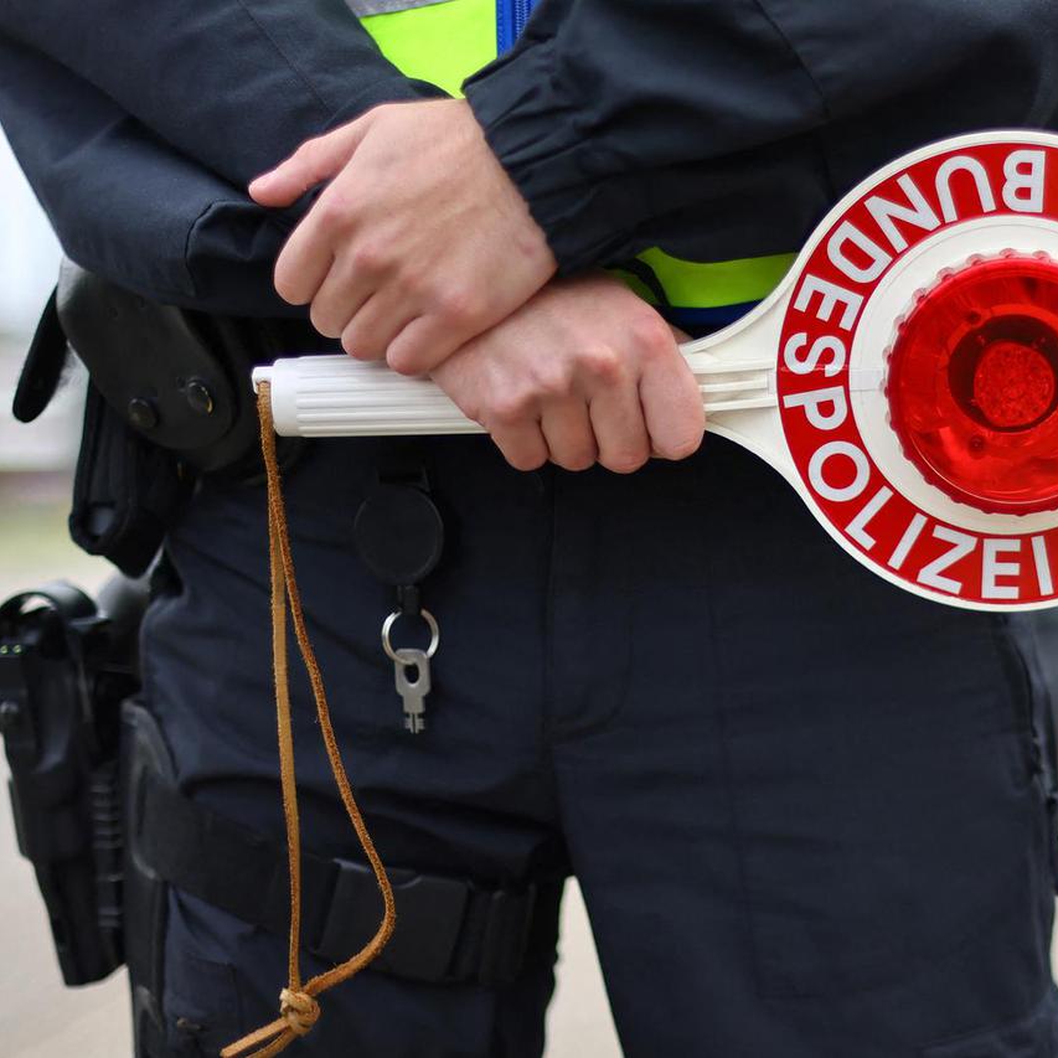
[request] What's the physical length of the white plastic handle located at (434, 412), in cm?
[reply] Around 16.8 centimetres, longest side.
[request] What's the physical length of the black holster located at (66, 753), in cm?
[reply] Around 16.5 centimetres, longest side.
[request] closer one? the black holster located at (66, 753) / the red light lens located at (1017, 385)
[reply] The red light lens is closest.
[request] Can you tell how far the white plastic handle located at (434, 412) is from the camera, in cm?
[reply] 76.2 centimetres, roughly.
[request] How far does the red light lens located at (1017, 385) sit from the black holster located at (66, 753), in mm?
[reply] I get 428 millimetres.
